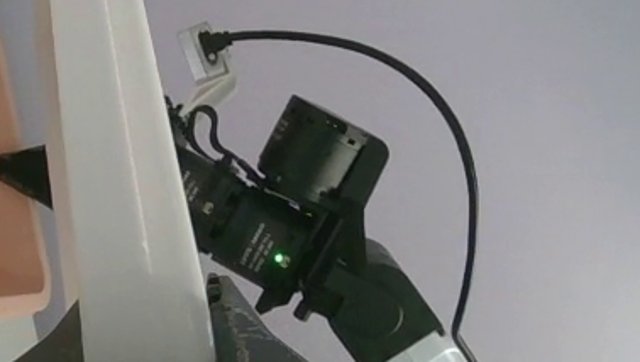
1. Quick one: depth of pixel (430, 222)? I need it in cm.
89.2
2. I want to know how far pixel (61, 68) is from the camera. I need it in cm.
12.0
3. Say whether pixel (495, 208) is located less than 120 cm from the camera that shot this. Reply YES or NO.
YES
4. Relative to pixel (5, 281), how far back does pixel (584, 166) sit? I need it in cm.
46.3
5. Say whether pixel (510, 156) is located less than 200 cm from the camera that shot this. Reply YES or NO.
YES
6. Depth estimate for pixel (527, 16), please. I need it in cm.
91.6
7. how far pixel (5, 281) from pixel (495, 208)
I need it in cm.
60.5
